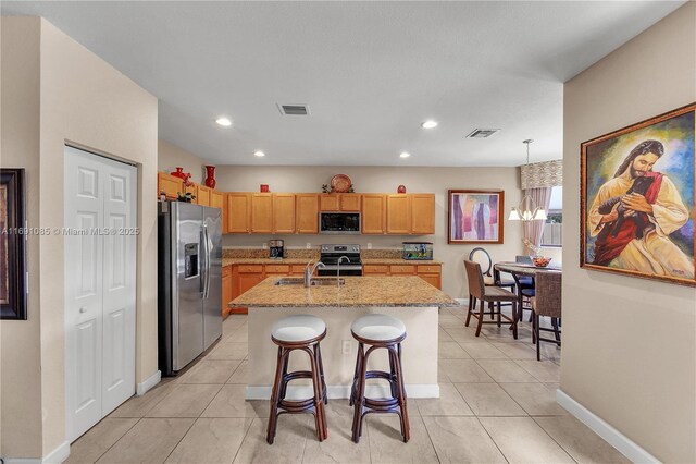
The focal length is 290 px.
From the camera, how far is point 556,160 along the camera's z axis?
193 inches

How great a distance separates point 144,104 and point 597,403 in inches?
166

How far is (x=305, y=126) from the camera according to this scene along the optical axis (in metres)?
3.36

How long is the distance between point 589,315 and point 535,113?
2001 millimetres

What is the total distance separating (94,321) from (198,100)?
1.98 metres

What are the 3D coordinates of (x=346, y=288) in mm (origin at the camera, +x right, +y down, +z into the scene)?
(-14, 497, 2588)

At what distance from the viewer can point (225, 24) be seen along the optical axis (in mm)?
1676

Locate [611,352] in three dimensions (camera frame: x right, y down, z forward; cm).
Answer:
(176, 80, 194)

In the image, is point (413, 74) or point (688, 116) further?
point (413, 74)

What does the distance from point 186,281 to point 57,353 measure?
1.19 meters

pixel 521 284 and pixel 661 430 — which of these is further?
pixel 521 284

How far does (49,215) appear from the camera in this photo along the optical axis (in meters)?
1.72

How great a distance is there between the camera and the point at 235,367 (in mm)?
3029

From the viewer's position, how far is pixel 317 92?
8.21 feet

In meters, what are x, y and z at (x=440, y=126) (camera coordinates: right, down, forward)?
(1.07, -1.21, 3.36)

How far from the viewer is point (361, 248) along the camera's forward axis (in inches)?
216

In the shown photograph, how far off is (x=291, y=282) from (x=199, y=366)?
4.48ft

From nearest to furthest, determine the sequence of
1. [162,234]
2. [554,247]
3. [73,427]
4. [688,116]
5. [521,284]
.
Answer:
[688,116] → [73,427] → [162,234] → [521,284] → [554,247]

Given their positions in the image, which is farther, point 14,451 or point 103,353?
point 103,353

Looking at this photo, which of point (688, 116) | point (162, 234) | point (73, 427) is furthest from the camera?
point (162, 234)

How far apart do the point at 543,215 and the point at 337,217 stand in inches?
124

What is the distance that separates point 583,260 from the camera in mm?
2146

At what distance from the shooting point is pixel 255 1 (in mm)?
1512
